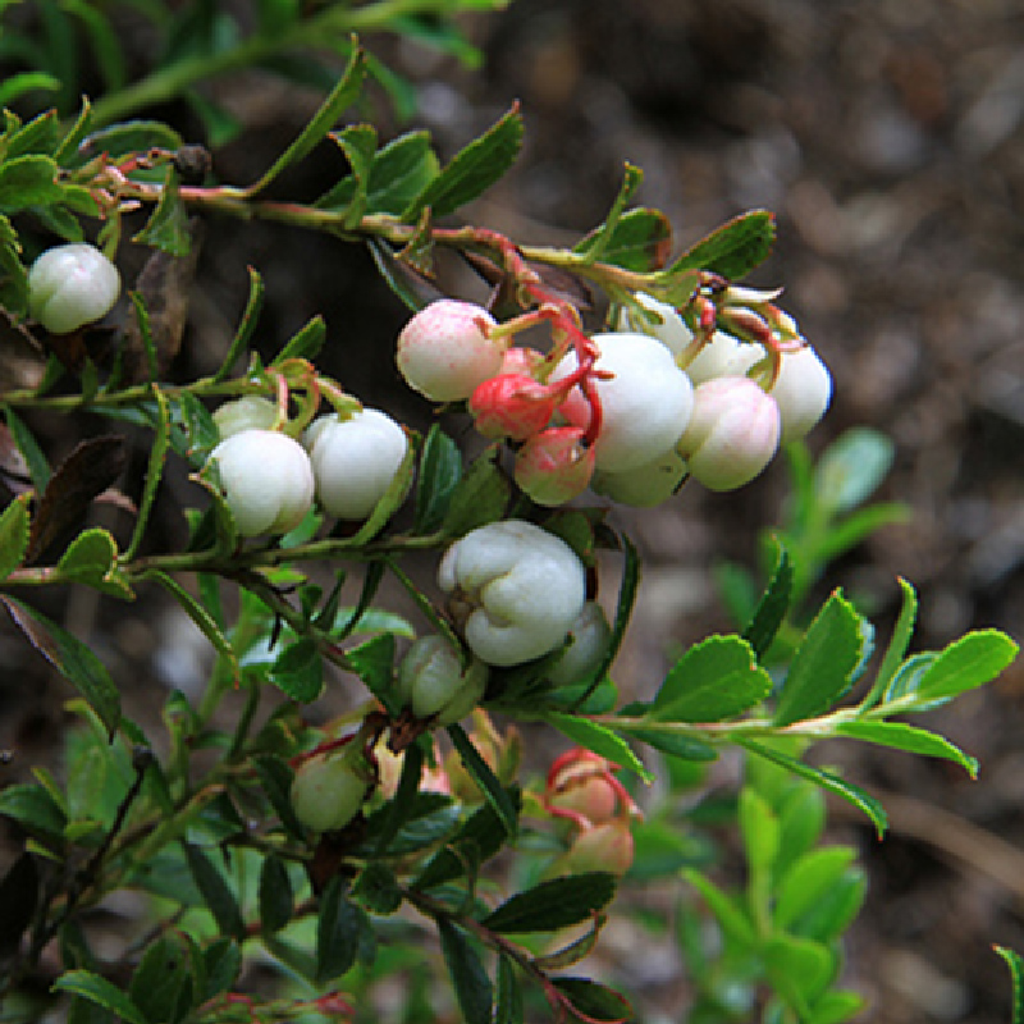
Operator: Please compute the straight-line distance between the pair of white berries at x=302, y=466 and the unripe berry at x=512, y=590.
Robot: Roughly 1.9 cm.
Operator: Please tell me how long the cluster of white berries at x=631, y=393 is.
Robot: Roughly 3.1 cm.
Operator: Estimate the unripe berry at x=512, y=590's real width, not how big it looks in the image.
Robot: Roughly 1.1 cm.
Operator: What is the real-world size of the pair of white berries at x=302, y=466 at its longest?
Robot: Roughly 1.4 cm.
